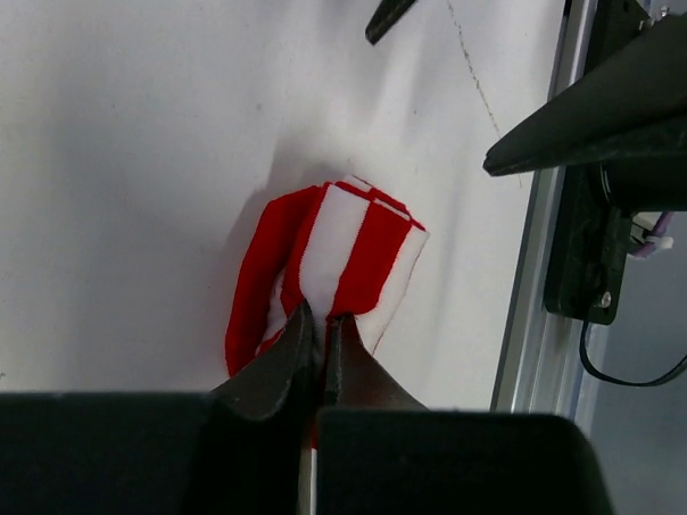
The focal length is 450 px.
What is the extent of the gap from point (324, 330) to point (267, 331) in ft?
0.119

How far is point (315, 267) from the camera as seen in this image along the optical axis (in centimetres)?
13.6

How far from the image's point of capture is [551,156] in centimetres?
11.6

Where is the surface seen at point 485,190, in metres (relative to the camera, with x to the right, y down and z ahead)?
(0.071, -0.034, 0.223)

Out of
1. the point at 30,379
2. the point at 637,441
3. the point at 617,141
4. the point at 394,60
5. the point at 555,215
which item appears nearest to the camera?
the point at 617,141

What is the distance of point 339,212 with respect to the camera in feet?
0.449

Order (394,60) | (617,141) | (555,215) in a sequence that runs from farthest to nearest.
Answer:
(555,215) > (394,60) > (617,141)

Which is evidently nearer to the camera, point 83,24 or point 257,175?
point 83,24

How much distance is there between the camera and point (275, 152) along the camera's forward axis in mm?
160

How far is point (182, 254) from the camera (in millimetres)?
145

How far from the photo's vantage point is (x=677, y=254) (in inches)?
14.15

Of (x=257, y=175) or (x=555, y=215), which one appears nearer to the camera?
(x=257, y=175)

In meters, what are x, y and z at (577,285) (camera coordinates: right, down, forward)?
(0.137, 0.017, 0.258)

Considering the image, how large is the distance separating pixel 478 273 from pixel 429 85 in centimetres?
9.3

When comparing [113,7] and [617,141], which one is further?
[113,7]

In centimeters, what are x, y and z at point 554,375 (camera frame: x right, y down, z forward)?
(12.8, 7.2, 26.6)

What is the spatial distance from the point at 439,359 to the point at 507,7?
179mm

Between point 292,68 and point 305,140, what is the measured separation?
0.084 feet

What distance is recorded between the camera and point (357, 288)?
13.6 centimetres

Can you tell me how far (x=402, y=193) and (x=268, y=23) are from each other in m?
0.084

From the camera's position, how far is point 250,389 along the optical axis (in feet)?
0.263

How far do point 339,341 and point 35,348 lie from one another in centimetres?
8.8

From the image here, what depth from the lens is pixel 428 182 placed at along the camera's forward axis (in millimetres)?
201
